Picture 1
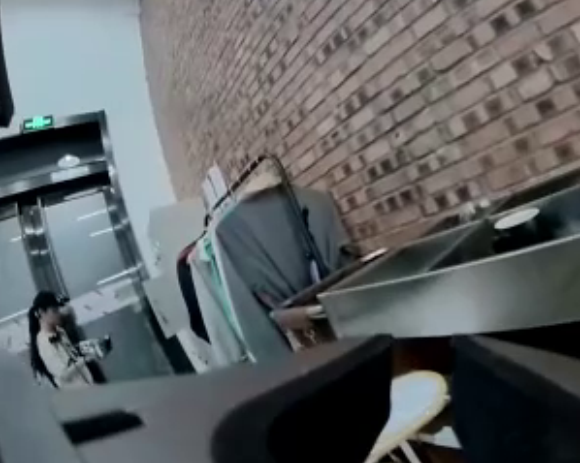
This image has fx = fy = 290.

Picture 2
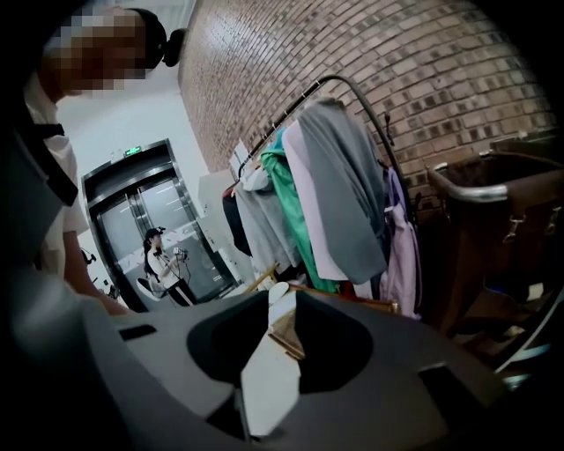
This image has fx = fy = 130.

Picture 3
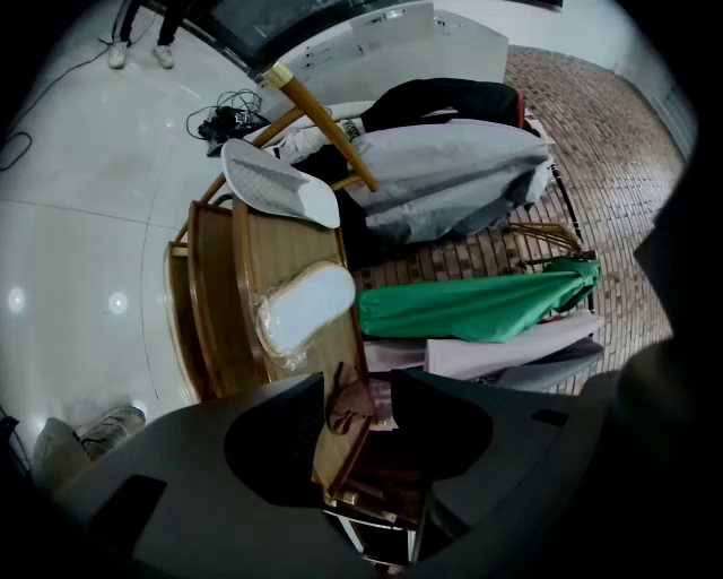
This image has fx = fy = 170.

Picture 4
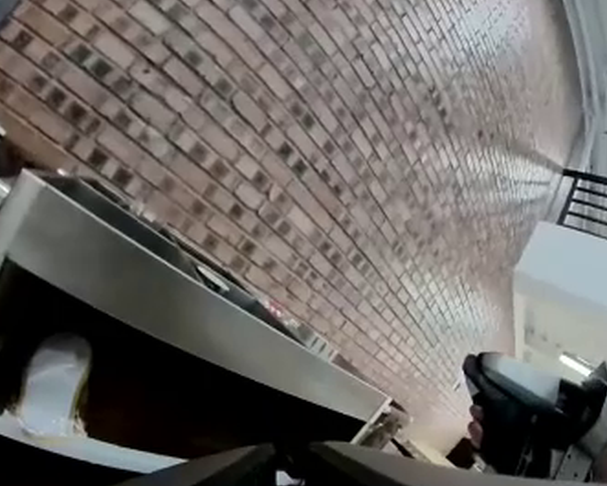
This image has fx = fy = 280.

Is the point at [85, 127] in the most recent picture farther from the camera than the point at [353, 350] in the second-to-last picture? yes
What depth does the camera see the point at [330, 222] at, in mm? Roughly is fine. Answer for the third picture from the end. about 322 mm
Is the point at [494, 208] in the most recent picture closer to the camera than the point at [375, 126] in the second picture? no
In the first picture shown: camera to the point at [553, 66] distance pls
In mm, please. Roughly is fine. about 384 mm
